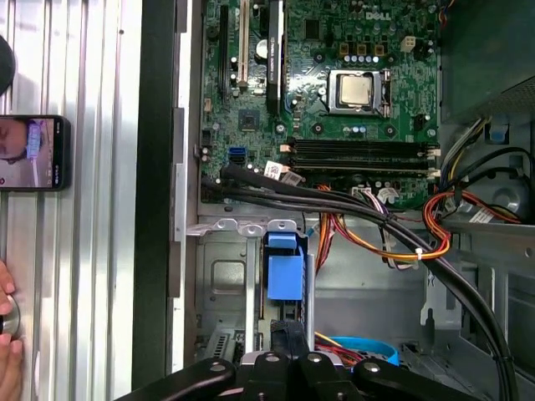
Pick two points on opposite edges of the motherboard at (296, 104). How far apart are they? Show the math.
Actual span ≈ 24.3 cm
Edge pixels: (203, 104), (437, 104)
Span in pixels = 437 − 203 = 234 px
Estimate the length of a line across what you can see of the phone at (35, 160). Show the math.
Actual span ≈ 7.8 cm
Edge pixels: (35, 115), (35, 190)
Span in pixels = 190 − 115 = 75 px
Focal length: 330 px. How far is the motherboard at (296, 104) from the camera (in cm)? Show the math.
Depth = focal length × actual span / span in pixels = 330 × 24.3 / 234 = 34.3 cm
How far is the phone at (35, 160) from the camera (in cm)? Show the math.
Depth = focal length × actual span / span in pixels = 330 × 7.8 / 75 = 34.3 cm
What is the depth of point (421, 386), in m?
0.095
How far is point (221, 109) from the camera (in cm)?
33.9
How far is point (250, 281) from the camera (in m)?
0.201
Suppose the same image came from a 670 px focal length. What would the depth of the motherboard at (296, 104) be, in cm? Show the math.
Depth = focal length × actual span / span in pixels = 670 × 24.3 / 234 = 69.6 cm
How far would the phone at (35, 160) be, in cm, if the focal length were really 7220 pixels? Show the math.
Depth = focal length × actual span / span in pixels = 7220 × 7.8 / 75 = 750.9 cm
